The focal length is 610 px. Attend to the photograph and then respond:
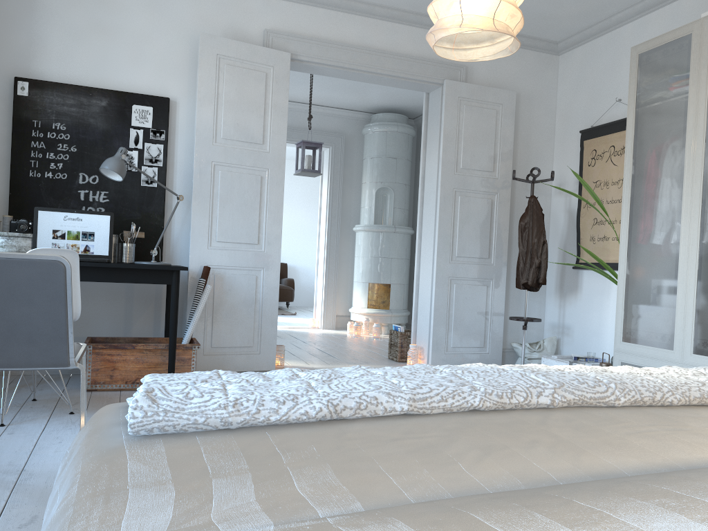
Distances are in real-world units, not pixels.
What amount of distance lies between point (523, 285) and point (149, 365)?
2.85m

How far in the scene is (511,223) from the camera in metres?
5.25

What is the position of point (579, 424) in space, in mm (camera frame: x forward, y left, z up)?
(1018, -374, -245)

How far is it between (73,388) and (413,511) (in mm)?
3557

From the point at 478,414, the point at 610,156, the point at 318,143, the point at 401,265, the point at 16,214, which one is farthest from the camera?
the point at 401,265

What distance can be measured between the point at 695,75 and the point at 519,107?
2141 mm

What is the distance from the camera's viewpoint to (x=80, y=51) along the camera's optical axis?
4.07 metres

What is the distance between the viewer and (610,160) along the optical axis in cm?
469

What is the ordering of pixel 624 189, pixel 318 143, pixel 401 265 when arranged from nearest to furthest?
pixel 624 189, pixel 318 143, pixel 401 265

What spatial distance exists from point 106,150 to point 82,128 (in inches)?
7.9

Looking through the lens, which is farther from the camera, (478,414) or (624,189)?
(624,189)

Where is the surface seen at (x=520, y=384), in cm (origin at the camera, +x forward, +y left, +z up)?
(112, -31, -20)

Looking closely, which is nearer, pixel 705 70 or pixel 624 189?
pixel 705 70

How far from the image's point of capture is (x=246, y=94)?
14.2 feet

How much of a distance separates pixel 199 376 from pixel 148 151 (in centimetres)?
346

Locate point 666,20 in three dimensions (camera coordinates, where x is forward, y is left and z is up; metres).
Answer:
(4.28, -2.19, 1.79)

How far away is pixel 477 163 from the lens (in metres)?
5.02

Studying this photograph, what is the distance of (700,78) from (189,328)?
127 inches

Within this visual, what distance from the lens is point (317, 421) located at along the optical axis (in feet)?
3.18

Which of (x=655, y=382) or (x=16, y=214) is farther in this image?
(x=16, y=214)

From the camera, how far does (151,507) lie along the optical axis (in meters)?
0.66

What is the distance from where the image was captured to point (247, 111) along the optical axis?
14.2 feet

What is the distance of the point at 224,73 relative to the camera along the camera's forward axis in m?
4.25
